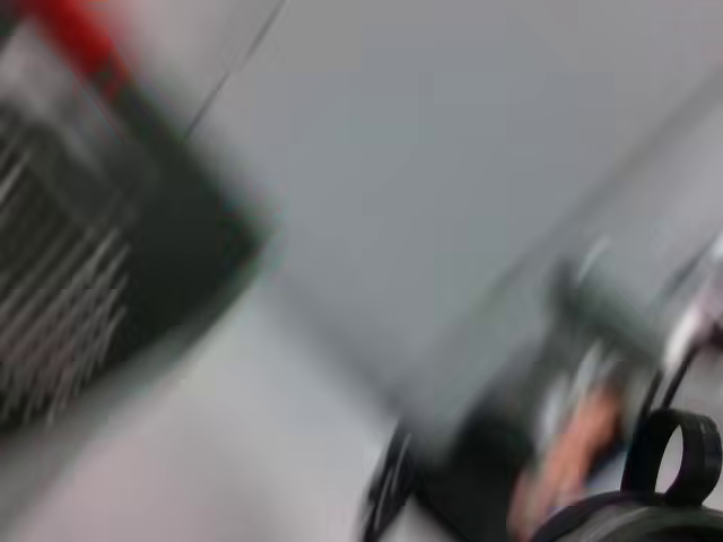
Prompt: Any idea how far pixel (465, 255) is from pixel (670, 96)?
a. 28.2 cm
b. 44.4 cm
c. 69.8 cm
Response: a

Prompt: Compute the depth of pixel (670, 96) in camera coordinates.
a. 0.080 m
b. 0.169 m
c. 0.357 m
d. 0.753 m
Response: d

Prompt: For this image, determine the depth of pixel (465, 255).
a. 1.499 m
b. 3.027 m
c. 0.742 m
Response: c

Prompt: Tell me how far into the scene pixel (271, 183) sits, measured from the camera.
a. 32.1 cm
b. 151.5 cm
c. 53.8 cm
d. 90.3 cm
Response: c

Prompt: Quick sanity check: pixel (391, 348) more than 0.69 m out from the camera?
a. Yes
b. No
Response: b

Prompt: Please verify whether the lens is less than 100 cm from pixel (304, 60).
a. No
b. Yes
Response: b

